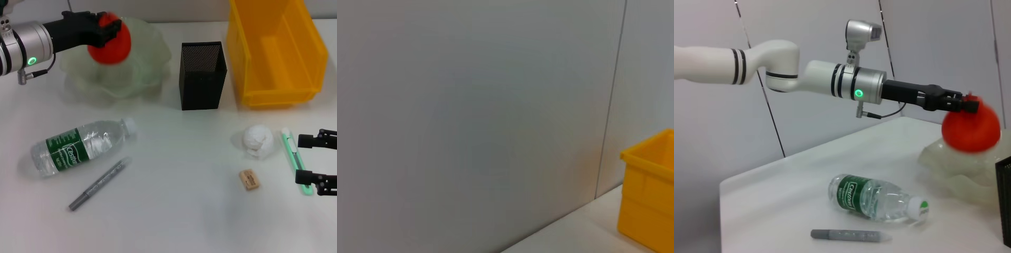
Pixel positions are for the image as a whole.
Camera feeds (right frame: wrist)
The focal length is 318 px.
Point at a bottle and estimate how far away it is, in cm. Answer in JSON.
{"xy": [877, 197], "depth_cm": 48.4}
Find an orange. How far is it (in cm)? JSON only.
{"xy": [970, 127], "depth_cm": 47.4}
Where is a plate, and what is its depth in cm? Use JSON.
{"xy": [955, 165], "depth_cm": 59.5}
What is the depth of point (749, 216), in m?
0.63
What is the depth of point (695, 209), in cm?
88.1
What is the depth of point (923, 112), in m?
0.94
